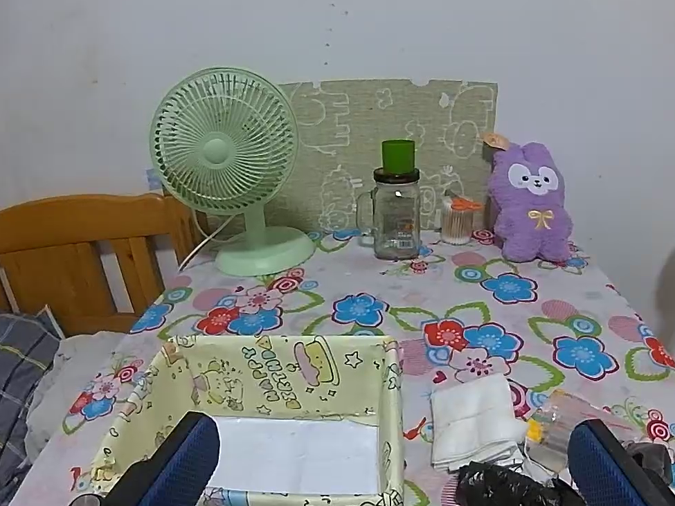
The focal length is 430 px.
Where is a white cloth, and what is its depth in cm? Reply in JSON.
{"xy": [476, 424], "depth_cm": 33.3}
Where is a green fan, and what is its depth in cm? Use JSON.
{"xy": [222, 131], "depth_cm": 49.7}
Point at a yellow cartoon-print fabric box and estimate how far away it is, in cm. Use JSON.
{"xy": [295, 378], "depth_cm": 34.3}
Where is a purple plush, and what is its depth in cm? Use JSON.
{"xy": [526, 184], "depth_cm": 66.9}
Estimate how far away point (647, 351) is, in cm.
45.9
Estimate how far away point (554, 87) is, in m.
0.678
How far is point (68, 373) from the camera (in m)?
0.547
